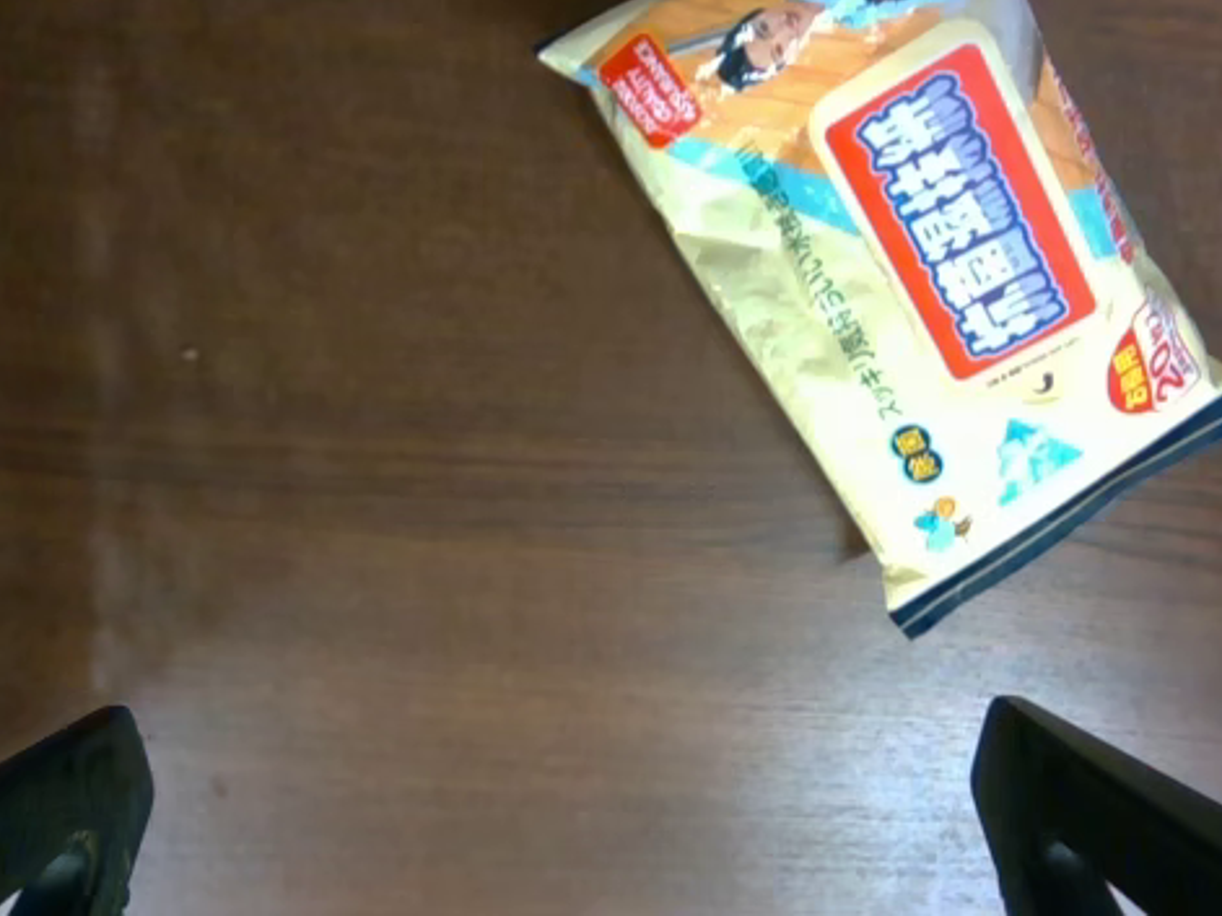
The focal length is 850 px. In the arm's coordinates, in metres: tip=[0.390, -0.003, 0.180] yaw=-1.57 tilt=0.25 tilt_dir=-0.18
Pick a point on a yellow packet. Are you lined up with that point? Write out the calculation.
Yellow packet: at (844, 120)
Spot straight below the gripper: (539, 434)
Gap right in the image ≈ 0.083 m
Gap up in the image ≈ 0.096 m
Image right, in the arm's axes = (cos(yaw), sin(yaw)) = (cos(-1.57), sin(-1.57)) = (0.001, -1.000)
Image up, in the arm's axes = (-sin(yaw), cos(yaw)) = (1.000, 0.001)
Move = gap right × image right + gap up × image up = 0.083 × (0.001, -1.000) + 0.096 × (1.000, 0.001) = (0.096, -0.083) m
Goal = tip + move = (0.390, -0.003) + (0.096, -0.083) = (0.486, -0.086) m
Distance to move = √(0.096² + (-0.083)²) = 0.127 m
Lined up (within 0.02 m)? 0.127 ≥ 0.02, so no
